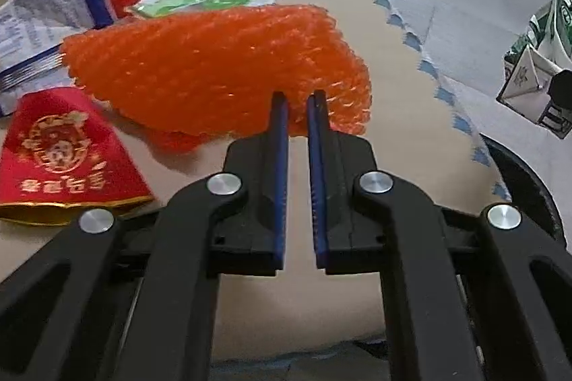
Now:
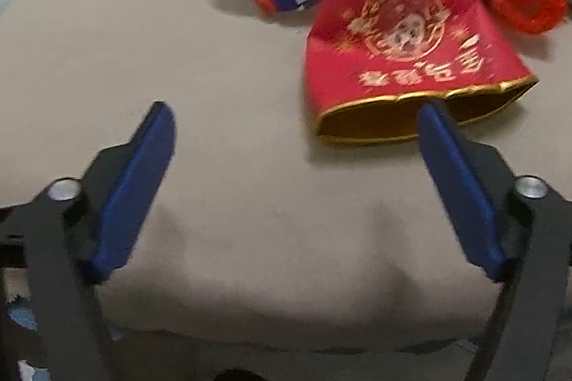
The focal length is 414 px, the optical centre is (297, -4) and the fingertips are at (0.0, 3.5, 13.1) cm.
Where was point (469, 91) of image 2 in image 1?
[86, 205]
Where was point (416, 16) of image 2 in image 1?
[65, 142]
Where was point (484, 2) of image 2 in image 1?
[126, 129]
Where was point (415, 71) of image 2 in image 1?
[59, 182]
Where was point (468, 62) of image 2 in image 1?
[95, 181]
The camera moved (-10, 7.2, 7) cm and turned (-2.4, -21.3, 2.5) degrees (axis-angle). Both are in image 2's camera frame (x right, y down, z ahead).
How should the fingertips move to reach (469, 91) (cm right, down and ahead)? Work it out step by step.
Match in image 1: (86, 205)
Lens distortion: too large to triangulate
Depth ≈ 14.4 cm
Right of the camera ≈ 6.5 cm
Down from the camera ≈ 3.6 cm
Offset = (right, down, depth) − fingertips = (6.5, 3.6, 14.4) − (0.0, 3.5, 13.1) = (6.5, 0.1, 1.3) cm
Would the fingertips close on that exact spot? no
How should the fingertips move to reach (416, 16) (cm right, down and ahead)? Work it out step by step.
Match in image 1: (65, 142)
Lens distortion: too large to triangulate
Depth ≈ 17.4 cm
Right of the camera ≈ 5.2 cm
Down from the camera ≈ 0.9 cm
Offset = (right, down, depth) − fingertips = (5.2, 0.9, 17.4) − (0.0, 3.5, 13.1) = (5.2, -2.6, 4.3) cm
Would the fingertips close on that exact spot? no
